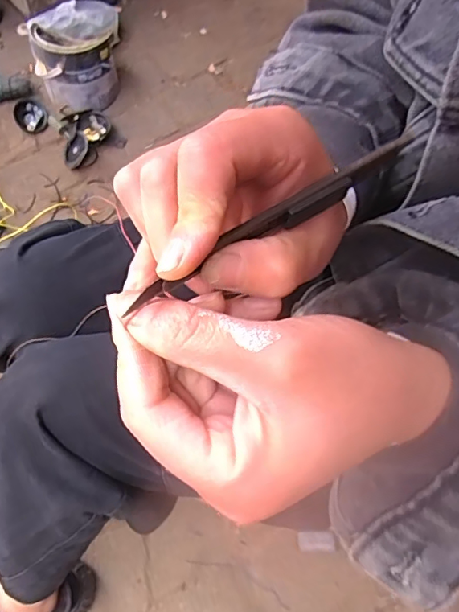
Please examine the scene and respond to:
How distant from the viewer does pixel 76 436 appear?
13.09 inches

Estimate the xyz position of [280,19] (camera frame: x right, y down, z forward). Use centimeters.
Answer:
(9.3, -65.4, 117.7)

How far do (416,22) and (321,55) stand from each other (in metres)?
0.07

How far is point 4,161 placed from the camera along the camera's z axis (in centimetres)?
90.7

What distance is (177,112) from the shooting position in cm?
105.0

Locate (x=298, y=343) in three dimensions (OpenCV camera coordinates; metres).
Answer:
(0.018, 0.012, 0.166)

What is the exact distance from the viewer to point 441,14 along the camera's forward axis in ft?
0.80

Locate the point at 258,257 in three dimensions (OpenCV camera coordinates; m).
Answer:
(0.007, -0.017, 0.184)

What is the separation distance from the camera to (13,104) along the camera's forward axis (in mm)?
962

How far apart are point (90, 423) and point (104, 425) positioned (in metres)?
0.01

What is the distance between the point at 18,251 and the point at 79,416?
0.15 m

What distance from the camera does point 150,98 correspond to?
1.05m

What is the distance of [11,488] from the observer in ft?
1.16

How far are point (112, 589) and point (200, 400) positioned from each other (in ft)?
2.00

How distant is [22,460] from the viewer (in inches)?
13.18

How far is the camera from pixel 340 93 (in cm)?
29.5
